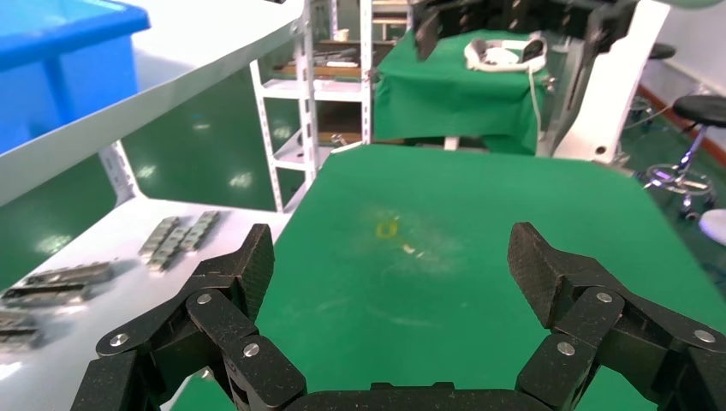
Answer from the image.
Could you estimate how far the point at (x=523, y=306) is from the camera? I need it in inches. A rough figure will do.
It's roughly 17 inches from the lens.

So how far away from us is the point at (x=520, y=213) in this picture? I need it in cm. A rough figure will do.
It's 57 centimeters away.

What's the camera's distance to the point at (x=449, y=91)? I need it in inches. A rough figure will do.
The camera is 43 inches from the point at (x=449, y=91).

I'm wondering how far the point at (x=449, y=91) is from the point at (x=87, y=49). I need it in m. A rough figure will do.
~0.99 meters

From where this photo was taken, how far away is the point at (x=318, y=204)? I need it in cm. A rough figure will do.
58 centimeters from the camera.

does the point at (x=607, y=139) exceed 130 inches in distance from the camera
no

